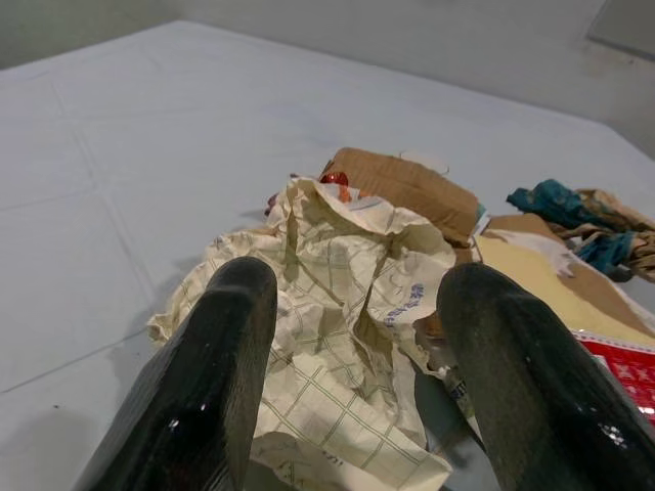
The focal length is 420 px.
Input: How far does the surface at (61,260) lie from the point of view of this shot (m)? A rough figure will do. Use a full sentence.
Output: Along the camera's viewing axis, the surface at (61,260) is 0.20 m out.
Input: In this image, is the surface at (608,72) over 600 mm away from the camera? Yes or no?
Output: Yes
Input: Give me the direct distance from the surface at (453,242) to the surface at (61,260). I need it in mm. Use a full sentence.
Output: distance from the surface at (453,242) to the surface at (61,260) is roughly 200 mm
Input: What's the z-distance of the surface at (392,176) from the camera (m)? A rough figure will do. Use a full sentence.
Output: The surface at (392,176) lies at roughly 0.27 m from the camera.
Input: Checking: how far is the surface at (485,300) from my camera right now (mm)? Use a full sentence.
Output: The surface at (485,300) appears at a camera distance of 82 mm.
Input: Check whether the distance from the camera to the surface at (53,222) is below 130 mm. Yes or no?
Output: No
